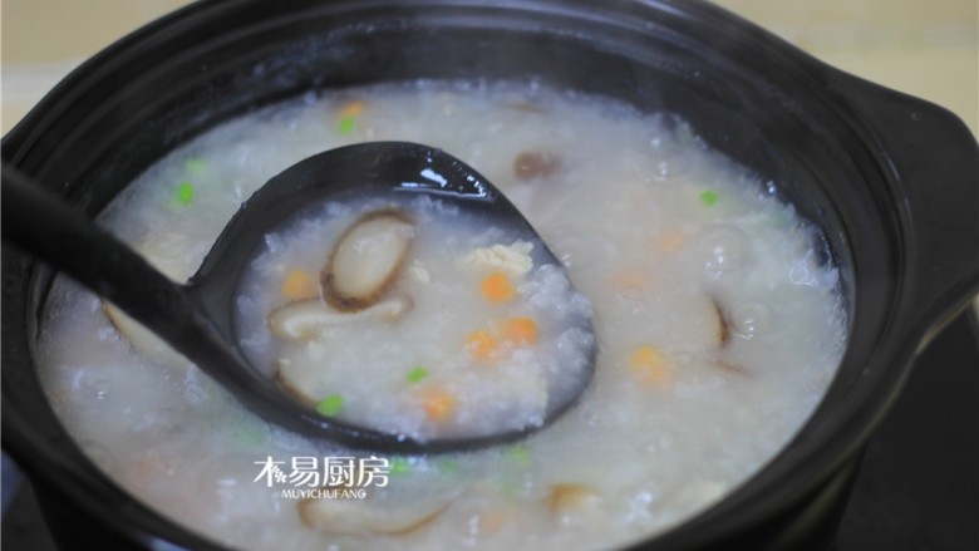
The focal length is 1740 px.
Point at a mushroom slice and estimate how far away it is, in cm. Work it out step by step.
Position in the image: (369, 515)
Endpoints: (299, 516), (444, 510)
Apparent span = √((444 - 299)² + (516 - 510)²) = 145 px
Actual span ≈ 3.6 cm
Distance = focal length · actual span / apparent span = 1740 · 3.6 / 145 = 43.2 cm
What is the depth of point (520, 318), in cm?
48.0
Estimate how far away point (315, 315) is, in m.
0.481
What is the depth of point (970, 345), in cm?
51.3
